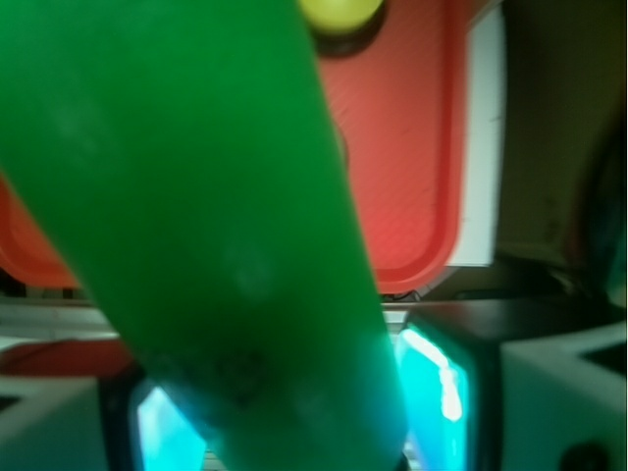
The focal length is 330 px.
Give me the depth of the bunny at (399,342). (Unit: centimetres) I can't see the bunny here.
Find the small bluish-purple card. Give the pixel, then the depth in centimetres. No small bluish-purple card in view, so I can't say.
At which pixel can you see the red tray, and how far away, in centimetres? (417,147), 26 cm
